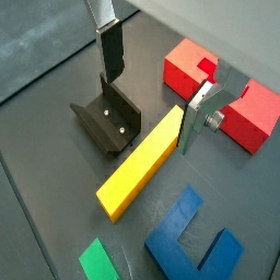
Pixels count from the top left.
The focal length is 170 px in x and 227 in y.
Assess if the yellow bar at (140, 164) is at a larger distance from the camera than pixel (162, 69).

no

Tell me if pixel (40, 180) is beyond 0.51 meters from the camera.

no

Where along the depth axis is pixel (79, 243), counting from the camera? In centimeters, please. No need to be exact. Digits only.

27

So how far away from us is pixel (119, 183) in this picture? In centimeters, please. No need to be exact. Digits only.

27

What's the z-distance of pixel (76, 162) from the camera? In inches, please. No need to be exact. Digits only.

13

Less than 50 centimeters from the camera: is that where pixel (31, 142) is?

yes

